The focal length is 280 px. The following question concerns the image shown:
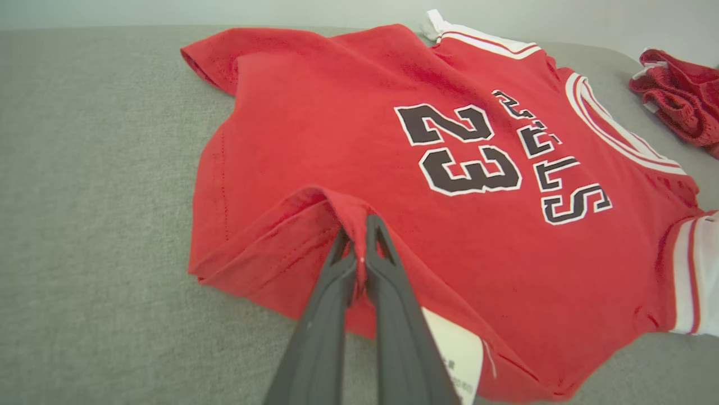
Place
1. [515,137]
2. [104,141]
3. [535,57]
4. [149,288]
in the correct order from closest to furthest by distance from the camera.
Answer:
[149,288], [104,141], [515,137], [535,57]

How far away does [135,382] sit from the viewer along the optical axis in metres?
0.108

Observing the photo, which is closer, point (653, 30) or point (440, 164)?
point (440, 164)

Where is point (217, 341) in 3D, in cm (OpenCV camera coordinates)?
(-6.1, 6.4, 12.0)

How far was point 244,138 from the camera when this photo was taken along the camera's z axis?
16.3 cm

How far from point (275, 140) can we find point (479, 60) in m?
0.221

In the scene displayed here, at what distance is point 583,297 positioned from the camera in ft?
0.530

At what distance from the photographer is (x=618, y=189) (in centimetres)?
21.1

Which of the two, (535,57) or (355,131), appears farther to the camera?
(535,57)

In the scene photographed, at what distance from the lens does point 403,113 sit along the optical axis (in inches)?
8.15

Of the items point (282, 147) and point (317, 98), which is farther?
point (317, 98)

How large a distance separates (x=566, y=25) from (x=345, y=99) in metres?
0.659

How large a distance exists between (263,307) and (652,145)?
40.7 cm

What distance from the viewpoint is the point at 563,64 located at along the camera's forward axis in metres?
0.353

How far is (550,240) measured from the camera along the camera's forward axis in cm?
17.7

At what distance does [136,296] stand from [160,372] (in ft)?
0.113

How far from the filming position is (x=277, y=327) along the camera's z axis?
127 millimetres

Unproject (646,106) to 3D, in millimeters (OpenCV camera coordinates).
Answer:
(371, -115, 328)

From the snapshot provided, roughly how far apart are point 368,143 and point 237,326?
0.128 meters

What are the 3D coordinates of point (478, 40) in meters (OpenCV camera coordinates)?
(0.131, -0.165, 0.287)

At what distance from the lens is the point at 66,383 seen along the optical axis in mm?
102

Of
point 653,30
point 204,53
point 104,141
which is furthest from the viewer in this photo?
point 653,30

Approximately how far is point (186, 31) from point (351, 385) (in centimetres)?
29.0
